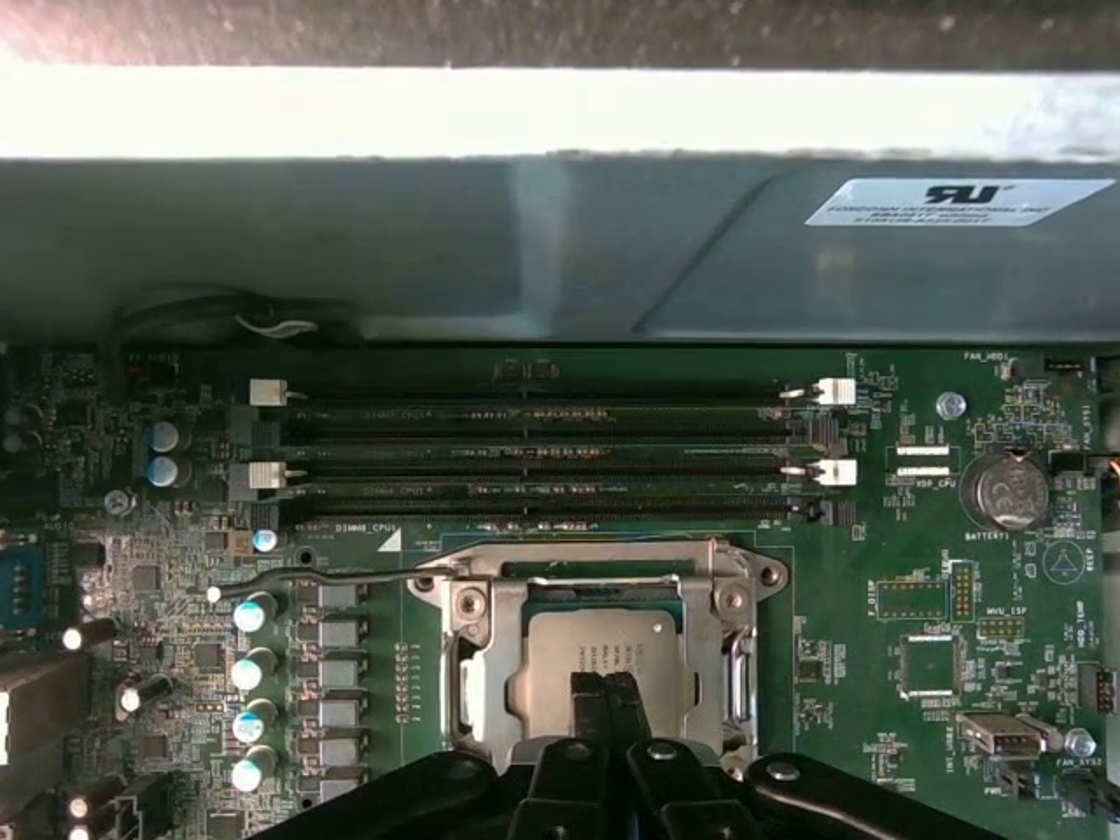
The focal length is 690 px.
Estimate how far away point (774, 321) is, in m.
0.163
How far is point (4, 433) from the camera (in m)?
0.180
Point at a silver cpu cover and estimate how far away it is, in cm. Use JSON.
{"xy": [489, 657], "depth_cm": 17.9}
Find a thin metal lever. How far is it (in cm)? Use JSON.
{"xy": [333, 576], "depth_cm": 18.1}
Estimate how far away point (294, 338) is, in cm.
18.2
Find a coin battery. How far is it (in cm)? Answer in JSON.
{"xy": [1005, 490], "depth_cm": 18.7}
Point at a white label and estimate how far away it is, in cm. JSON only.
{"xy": [959, 203], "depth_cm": 8.4}
